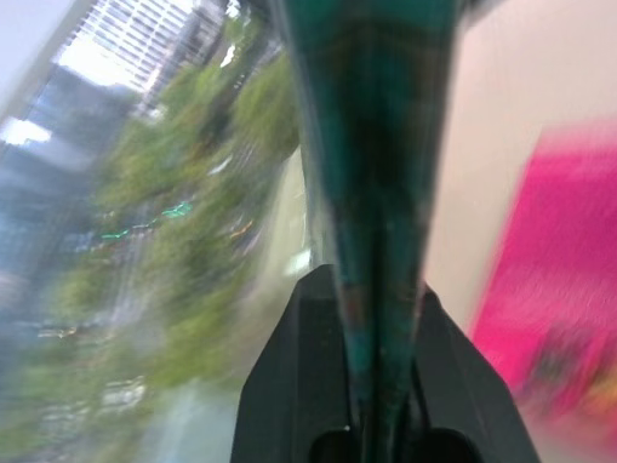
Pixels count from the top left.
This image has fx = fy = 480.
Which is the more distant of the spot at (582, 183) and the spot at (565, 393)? spot at (582, 183)
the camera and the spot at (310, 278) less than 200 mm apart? Yes.
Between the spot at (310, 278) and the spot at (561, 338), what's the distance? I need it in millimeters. 283
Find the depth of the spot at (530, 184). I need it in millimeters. 387
